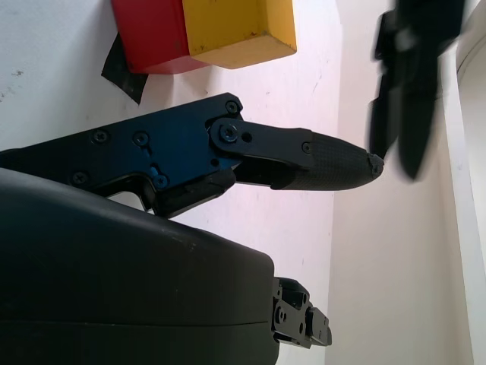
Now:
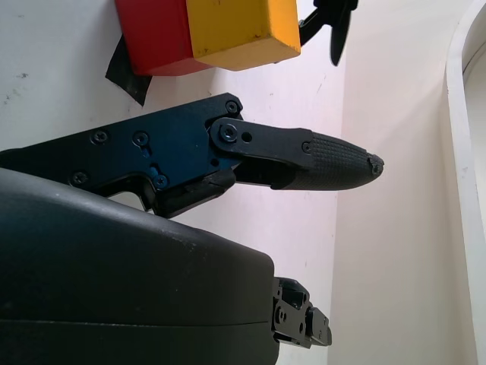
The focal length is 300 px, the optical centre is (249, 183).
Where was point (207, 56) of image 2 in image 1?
[204, 54]
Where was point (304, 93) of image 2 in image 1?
[301, 92]
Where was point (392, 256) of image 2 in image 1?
[388, 255]
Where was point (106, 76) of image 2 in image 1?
[102, 74]
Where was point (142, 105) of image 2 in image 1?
[138, 103]
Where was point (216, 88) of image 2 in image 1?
[212, 87]
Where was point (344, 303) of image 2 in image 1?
[341, 301]
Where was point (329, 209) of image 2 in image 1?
[325, 209]
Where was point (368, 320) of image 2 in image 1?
[366, 319]
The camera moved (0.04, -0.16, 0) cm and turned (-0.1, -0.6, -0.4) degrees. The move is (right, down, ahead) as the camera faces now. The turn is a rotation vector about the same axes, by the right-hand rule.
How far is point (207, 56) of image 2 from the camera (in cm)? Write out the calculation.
Match in image 1: (204, 54)
Lens distortion: small
Corrected for the turn = (204, 54) rotated by (0.1, 0.6, 0.4) degrees = (208, 53)
Disparity in y = 53 - 56 = -3 px, too small to triangulate
Estimated depth ≈ 14.9 cm
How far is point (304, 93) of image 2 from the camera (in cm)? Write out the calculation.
Match in image 1: (301, 92)
Lens distortion: small
Corrected for the turn = (301, 92) rotated by (0.1, 0.6, 0.4) degrees = (305, 92)
Disparity in x = 305 - 304 = 1 px, too small to triangulate
Estimated depth ≈ 43.9 cm
